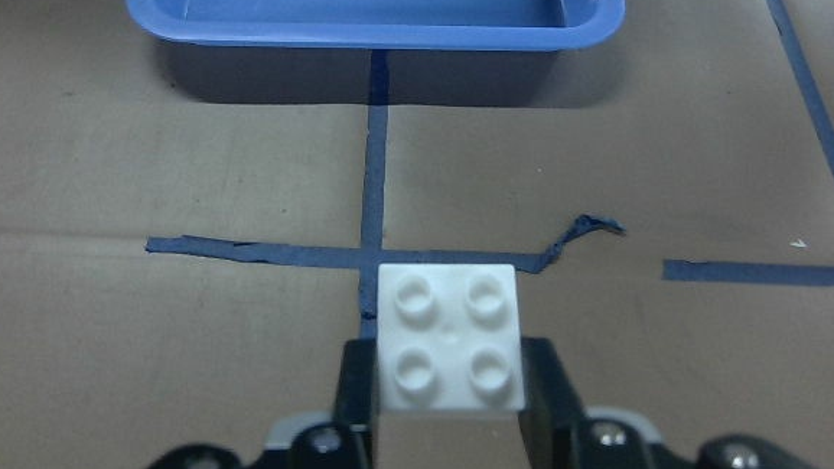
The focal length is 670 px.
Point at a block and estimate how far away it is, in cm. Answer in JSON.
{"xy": [448, 338], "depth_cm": 14.6}
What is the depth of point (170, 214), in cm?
31.3
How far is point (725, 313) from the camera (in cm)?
29.7
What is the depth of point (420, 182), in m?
0.328
